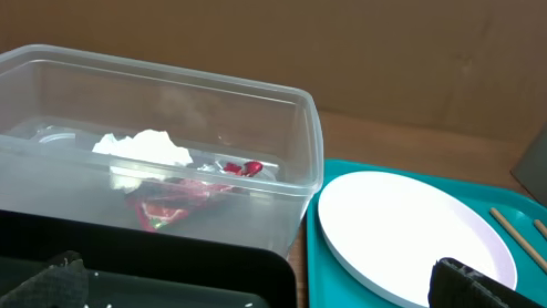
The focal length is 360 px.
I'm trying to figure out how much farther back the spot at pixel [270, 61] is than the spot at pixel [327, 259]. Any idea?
The offset in depth of the spot at pixel [270, 61] relative to the spot at pixel [327, 259] is 10.3 inches.
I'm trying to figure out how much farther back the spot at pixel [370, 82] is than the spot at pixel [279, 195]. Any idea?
The offset in depth of the spot at pixel [370, 82] relative to the spot at pixel [279, 195] is 14.1 inches.
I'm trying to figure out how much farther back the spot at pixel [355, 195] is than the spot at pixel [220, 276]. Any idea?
The offset in depth of the spot at pixel [355, 195] relative to the spot at pixel [220, 276] is 4.8 inches.
